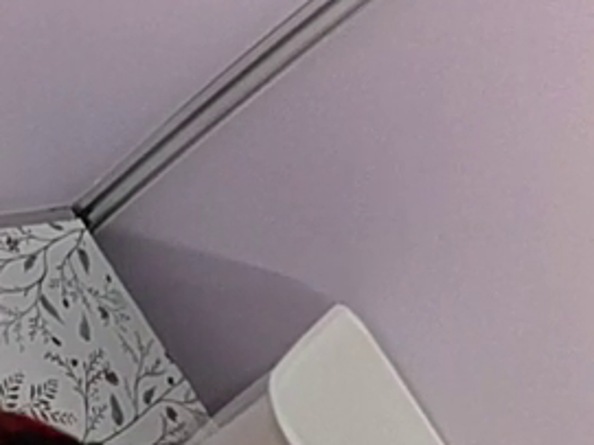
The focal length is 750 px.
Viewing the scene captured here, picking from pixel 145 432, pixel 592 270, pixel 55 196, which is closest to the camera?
pixel 145 432

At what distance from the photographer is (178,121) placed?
2.458 feet

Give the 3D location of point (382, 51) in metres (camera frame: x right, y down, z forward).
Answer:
(0.084, -0.166, 0.712)

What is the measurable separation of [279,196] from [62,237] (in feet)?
0.717

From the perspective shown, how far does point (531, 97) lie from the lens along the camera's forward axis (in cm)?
67.1

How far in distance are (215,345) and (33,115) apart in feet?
1.128

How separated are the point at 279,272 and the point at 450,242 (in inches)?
6.93

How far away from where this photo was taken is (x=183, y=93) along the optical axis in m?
0.704

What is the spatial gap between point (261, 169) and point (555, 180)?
289 millimetres

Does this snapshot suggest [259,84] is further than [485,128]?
Yes

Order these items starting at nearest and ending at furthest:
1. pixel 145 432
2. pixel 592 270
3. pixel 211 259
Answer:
pixel 145 432, pixel 592 270, pixel 211 259

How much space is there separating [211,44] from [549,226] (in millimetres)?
347

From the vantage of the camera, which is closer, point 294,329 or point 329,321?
point 329,321

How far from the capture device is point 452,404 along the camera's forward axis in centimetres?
71.1

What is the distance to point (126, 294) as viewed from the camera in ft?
2.375

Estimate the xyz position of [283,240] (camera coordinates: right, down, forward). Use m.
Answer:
(-0.013, 0.018, 0.754)

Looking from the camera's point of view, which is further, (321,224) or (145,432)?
(321,224)

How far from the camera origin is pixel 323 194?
2.423 ft

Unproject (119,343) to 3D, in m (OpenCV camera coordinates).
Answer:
(-0.162, 0.109, 0.664)

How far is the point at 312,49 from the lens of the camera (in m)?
0.730

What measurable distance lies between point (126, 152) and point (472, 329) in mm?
387

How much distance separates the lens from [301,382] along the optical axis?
2.320 ft

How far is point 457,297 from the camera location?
27.74 inches
